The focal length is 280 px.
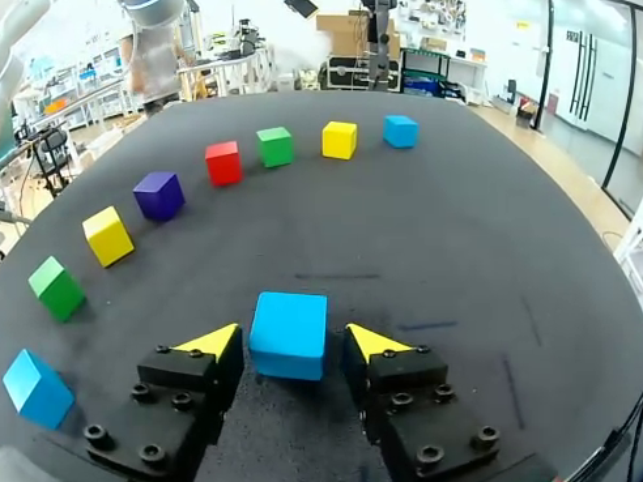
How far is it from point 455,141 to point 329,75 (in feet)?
11.104

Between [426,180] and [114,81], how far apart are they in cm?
366.6

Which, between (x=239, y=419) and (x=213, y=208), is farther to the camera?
(x=213, y=208)

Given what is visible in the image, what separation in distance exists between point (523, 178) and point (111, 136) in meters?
3.139

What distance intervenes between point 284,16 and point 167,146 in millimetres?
4048

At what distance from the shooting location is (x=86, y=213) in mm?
213

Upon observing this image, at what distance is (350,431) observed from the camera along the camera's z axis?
9.9cm

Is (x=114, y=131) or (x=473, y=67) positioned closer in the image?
(x=114, y=131)

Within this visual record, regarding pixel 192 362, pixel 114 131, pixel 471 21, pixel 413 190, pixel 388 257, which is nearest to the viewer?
pixel 192 362

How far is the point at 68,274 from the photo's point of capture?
0.405 feet

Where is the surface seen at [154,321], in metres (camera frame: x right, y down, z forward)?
(-0.096, 0.049, 0.135)

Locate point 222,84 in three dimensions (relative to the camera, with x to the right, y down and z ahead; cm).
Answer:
(-96.0, -155.7, 229.7)

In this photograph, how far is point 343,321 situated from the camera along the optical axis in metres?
0.143

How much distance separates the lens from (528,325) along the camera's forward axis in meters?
0.131

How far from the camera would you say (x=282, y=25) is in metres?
3.041

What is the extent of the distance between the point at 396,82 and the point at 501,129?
1.480 metres

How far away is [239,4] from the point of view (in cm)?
277.5

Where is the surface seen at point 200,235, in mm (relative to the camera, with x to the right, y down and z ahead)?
(-89, -3, 191)

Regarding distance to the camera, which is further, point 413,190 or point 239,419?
point 413,190

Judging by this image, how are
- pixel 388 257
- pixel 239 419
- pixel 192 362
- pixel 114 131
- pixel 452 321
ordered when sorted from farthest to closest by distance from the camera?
pixel 114 131
pixel 388 257
pixel 452 321
pixel 239 419
pixel 192 362

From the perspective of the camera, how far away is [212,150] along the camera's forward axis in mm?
233

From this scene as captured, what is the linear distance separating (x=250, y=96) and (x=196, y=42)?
13.365ft

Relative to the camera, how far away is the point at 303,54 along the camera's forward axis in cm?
333.2
